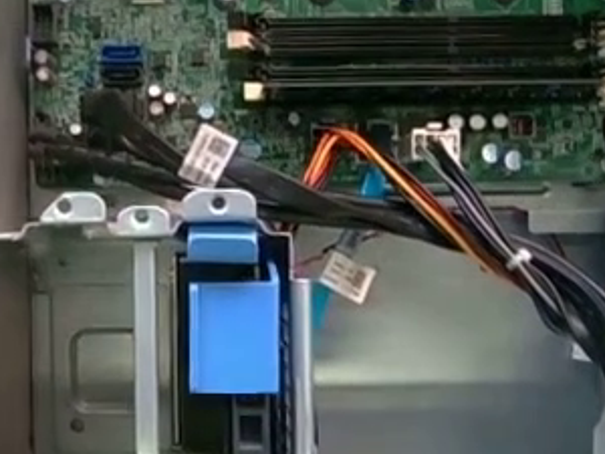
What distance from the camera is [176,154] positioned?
0.853 ft

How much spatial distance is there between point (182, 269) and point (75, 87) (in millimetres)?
160

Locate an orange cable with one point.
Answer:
[404, 176]

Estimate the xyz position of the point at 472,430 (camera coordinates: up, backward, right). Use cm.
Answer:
(-8.8, -35.1, 7.3)

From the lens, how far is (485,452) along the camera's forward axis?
35.1 cm

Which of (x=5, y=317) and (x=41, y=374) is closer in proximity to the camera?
(x=5, y=317)

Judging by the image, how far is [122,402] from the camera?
0.333 m

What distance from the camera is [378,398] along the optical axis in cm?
34.8

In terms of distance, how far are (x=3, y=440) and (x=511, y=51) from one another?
24.8cm

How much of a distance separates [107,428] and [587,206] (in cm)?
22.3

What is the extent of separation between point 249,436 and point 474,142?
0.185 meters

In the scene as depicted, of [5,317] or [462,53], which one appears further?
[462,53]

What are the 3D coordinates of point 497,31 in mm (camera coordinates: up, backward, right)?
(79, -332, 78)

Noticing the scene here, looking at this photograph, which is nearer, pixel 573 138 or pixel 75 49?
pixel 75 49

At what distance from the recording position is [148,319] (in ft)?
0.612

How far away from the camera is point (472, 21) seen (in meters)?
0.331

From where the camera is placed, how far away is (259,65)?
0.317 m

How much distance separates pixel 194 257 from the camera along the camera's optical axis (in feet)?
0.596
